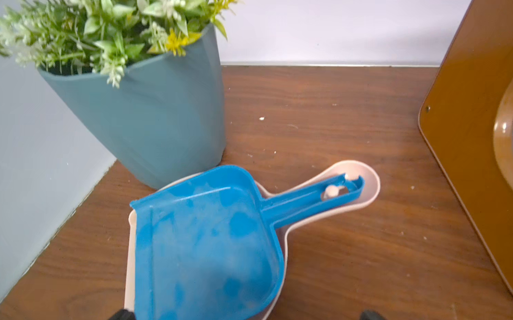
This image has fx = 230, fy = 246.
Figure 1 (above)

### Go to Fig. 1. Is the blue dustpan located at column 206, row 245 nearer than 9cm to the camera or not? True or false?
false

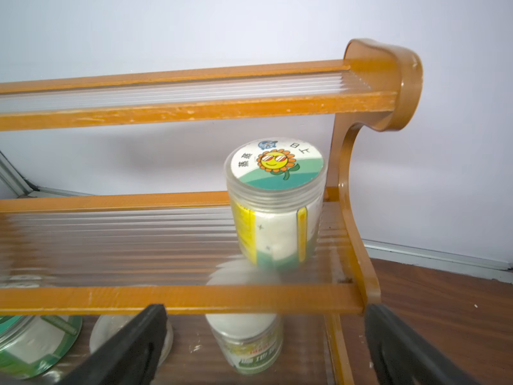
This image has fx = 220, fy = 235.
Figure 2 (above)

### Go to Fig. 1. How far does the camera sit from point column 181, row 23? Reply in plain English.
Its depth is about 13.8cm.

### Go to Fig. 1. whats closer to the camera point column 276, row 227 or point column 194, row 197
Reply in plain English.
Point column 276, row 227 is the nearer one.

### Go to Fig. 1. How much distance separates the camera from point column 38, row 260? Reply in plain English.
It's 19.0cm away.

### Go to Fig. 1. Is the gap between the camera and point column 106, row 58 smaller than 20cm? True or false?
true

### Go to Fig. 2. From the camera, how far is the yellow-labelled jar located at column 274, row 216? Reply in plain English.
About 15.6cm from the camera.

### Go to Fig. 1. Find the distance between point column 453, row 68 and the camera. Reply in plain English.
21.9cm or so.

